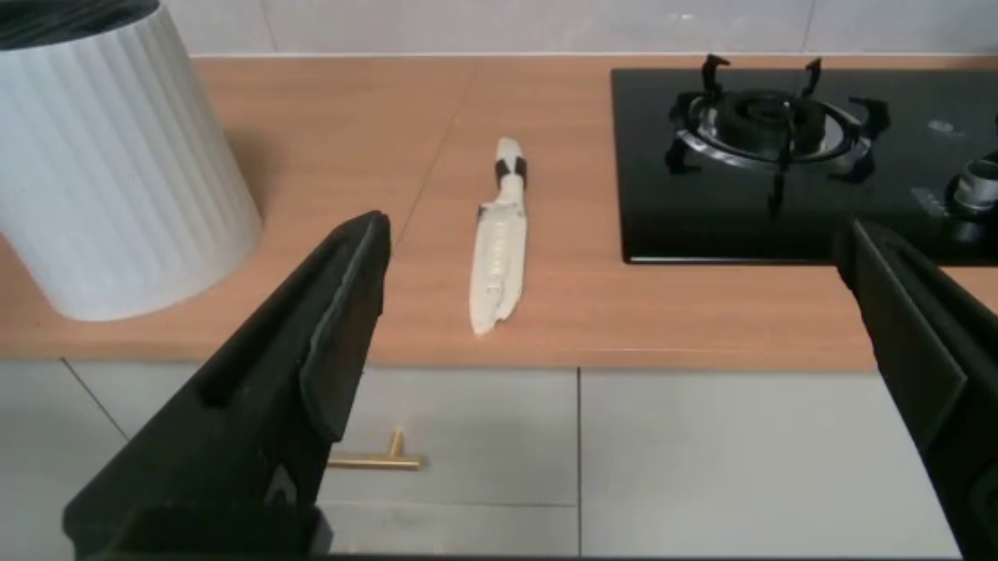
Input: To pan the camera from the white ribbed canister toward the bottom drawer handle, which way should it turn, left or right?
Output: Right
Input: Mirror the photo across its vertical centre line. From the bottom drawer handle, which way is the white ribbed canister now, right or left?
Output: Right
